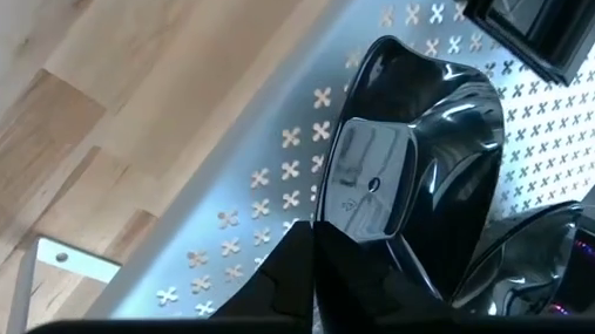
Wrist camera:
Q: How far apart are the point at (421, 89) and the glossy black wavy-edged mini plate at (413, 182) in real space, point to point? (in cm)
A: Close to 3 centimeters.
Q: How far apart are the point at (38, 324) and the point at (269, 29) in real space, point to point? (in cm)
A: Close to 25 centimeters.
Q: How far apart are the point at (95, 176) and the point at (413, 163) in real space, point to point? (in cm)
A: Close to 19 centimeters.
Q: How far apart are the point at (399, 140) and the point at (105, 31) in real space, point to point? (in cm)
A: Close to 17 centimeters.
Q: Is the glossy black wavy-edged mini plate at (413, 182) less than 30 centimeters out from the lens? True or false?
A: True.
Q: Compare the depth of the point at (38, 324) and the point at (421, 89). Which is farther?
A: I'd go with the point at (38, 324).
Q: Is the point at (269, 29) or the point at (413, 163) the nearer one?
A: The point at (413, 163) is nearer the lens.
Q: Depth ordering question: the point at (399, 140) in front of the point at (95, 176) relative to the camera? True or false?
A: True.
